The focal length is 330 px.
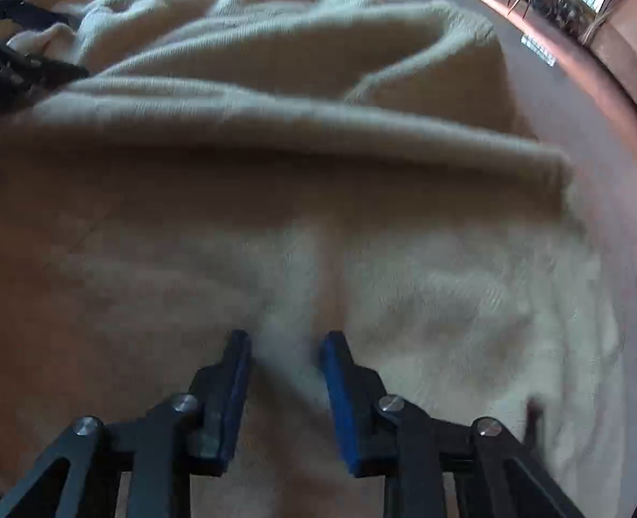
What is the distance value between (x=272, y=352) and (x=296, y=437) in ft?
0.117

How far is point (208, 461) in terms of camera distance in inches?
2.36

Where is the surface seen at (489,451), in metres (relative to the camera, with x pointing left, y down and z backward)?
(-0.041, 0.045, -0.060)

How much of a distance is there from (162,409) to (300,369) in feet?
0.203

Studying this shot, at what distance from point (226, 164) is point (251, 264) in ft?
0.174

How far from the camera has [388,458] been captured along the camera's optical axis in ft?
0.212

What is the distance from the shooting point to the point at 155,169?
0.141 metres

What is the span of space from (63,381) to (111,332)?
0.033m

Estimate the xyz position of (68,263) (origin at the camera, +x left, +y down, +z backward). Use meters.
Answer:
(0.111, 0.003, -0.117)

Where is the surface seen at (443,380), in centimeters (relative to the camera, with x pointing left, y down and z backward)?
(-5.5, 5.2, -12.9)

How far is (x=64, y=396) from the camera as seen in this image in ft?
0.321

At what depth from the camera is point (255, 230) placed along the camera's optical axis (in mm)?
139

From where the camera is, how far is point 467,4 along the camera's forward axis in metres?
0.407

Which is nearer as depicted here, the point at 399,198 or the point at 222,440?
the point at 222,440

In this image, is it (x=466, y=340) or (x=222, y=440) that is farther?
(x=466, y=340)

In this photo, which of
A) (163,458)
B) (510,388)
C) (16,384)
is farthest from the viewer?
(510,388)

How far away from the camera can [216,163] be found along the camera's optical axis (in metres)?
0.149

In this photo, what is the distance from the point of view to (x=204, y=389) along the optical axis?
8.2 cm

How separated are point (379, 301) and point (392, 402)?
0.060 meters

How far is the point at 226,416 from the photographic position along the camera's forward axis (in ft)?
0.238

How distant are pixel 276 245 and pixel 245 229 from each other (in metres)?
0.016

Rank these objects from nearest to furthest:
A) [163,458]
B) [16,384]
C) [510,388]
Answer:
[163,458], [16,384], [510,388]
